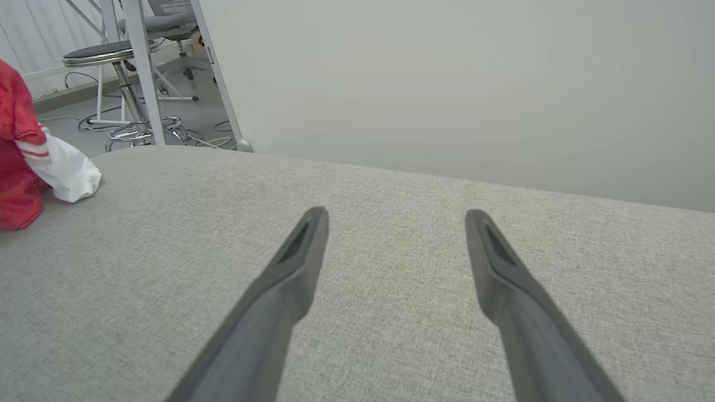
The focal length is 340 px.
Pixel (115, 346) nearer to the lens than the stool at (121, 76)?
Yes
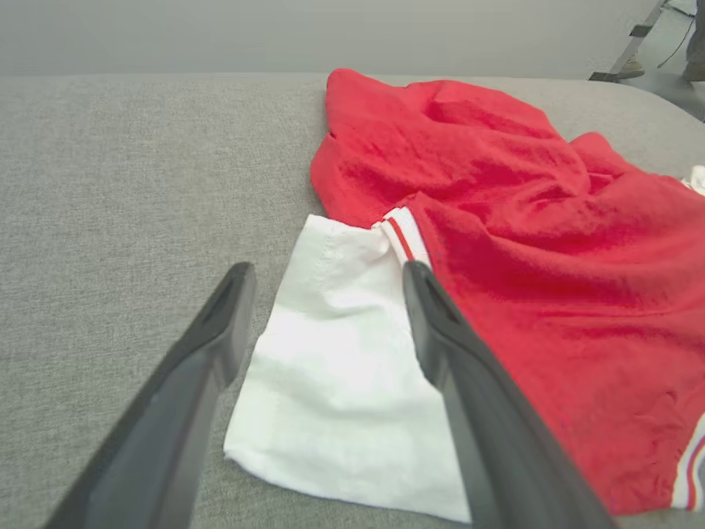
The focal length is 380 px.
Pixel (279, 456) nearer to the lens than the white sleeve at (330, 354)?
Yes
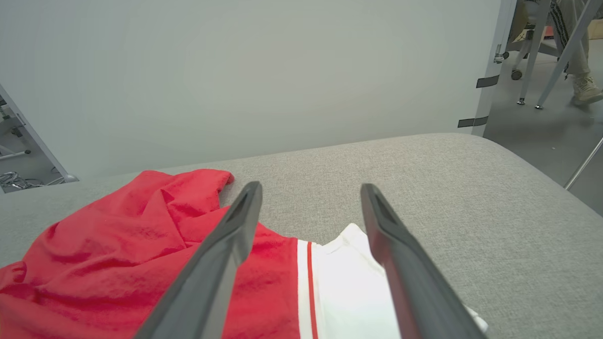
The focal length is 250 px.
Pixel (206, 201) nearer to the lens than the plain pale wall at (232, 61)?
Yes
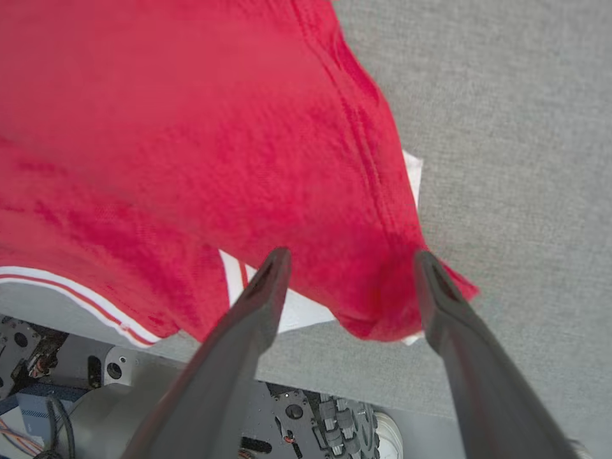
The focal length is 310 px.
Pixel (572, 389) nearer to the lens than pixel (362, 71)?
No
